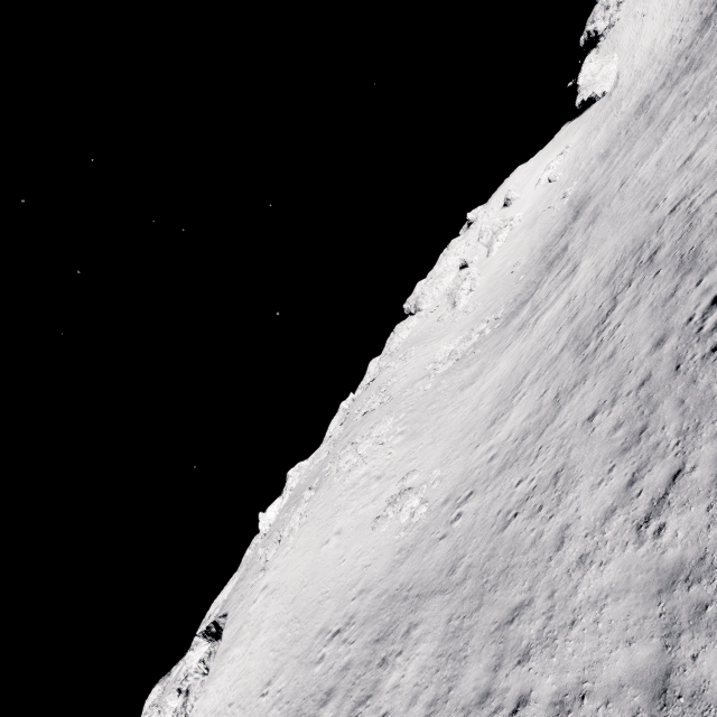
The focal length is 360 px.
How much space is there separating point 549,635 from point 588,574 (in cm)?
161

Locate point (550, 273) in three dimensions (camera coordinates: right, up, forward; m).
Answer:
(17.03, 7.50, 31.78)

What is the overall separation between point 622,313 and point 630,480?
30.2 feet

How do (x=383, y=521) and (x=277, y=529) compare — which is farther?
(x=277, y=529)

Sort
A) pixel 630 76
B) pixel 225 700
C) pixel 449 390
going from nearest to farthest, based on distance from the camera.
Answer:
pixel 225 700
pixel 449 390
pixel 630 76

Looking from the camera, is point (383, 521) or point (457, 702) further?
point (383, 521)

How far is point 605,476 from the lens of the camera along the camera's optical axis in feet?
32.2

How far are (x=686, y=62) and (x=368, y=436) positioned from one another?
53114 millimetres

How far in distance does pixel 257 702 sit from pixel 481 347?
93.1ft

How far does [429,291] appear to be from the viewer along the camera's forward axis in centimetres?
7562

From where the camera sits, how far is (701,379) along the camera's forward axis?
9.07 meters

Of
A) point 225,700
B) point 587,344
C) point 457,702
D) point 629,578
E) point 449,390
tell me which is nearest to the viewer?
point 629,578

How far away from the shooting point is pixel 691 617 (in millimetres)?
5891

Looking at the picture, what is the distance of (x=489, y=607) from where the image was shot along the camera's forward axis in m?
10.2

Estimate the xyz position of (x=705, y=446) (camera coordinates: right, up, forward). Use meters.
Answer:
(7.50, -1.90, 7.75)

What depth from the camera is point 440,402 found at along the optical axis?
2875 cm

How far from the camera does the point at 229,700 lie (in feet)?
67.2

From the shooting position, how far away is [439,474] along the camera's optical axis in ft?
67.0

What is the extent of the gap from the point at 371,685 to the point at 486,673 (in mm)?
5646

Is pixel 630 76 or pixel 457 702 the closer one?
pixel 457 702

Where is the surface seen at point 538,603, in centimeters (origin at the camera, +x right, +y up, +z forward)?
(443, -603, 883)

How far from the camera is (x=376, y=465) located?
28531 mm

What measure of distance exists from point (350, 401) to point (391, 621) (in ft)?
164
